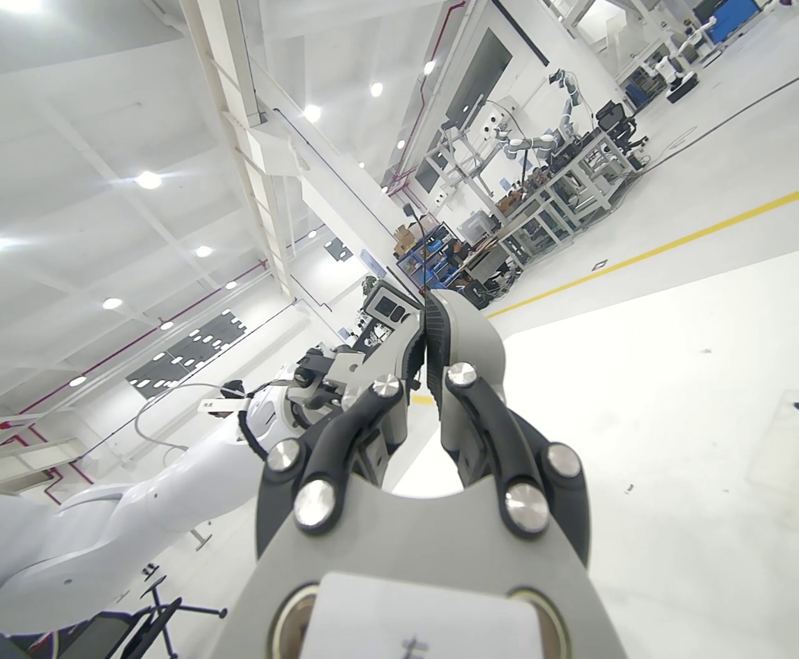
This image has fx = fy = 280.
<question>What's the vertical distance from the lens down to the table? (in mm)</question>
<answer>Around 315 millimetres.</answer>
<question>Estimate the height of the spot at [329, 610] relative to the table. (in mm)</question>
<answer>Around 285 millimetres.</answer>
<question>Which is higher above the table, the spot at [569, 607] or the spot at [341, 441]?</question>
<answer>The spot at [341, 441].</answer>
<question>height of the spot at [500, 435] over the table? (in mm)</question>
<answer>Around 271 millimetres.</answer>
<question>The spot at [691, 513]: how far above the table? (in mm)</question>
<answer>Around 0 millimetres.</answer>
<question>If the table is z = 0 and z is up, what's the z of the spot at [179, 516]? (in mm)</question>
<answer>Around 298 millimetres.</answer>
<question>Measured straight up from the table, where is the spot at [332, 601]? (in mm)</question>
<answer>Around 285 millimetres.</answer>
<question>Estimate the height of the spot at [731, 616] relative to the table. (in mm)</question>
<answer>Around 0 millimetres.</answer>
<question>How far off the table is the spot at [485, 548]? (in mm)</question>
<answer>Around 269 millimetres.</answer>
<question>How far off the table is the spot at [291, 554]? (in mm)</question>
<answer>Around 293 millimetres.</answer>
